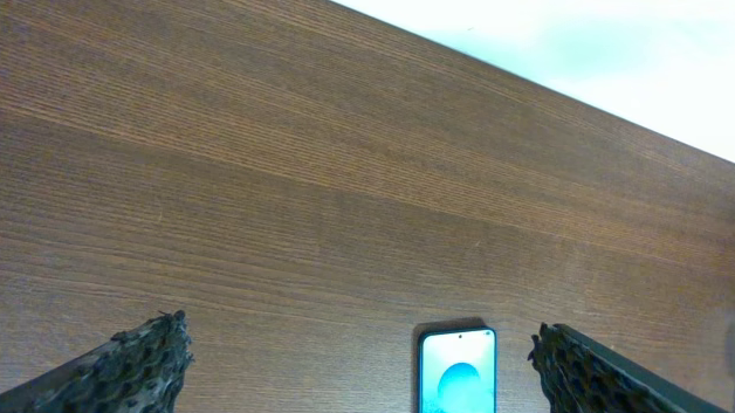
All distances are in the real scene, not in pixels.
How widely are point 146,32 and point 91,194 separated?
11.7 centimetres

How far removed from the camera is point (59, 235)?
0.239 m

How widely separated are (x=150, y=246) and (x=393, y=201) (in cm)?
18.3

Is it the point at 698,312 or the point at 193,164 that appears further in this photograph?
the point at 698,312

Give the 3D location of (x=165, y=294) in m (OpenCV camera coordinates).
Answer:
(-0.138, 0.060, 0.259)

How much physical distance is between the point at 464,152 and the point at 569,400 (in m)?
0.284

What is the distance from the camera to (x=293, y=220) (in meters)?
0.291

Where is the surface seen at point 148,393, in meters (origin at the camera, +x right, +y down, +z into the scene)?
(-0.048, 0.041, 0.083)

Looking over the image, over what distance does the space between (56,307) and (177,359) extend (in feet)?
0.673

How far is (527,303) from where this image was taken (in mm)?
366

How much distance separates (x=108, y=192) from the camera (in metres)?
0.249

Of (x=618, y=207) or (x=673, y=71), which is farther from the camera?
(x=618, y=207)

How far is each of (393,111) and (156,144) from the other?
0.599 feet

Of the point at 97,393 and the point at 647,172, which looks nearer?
the point at 97,393

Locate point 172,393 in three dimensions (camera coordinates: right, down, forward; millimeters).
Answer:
(-49, 47, 96)

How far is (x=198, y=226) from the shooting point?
0.268 m

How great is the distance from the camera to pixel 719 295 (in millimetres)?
472

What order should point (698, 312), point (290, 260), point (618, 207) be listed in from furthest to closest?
point (698, 312) > point (618, 207) > point (290, 260)

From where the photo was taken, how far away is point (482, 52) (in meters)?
0.343

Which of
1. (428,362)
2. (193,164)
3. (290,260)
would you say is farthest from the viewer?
(428,362)

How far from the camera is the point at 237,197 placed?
0.277 metres

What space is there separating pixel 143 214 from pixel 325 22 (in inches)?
7.85

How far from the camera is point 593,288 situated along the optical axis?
39.7 centimetres
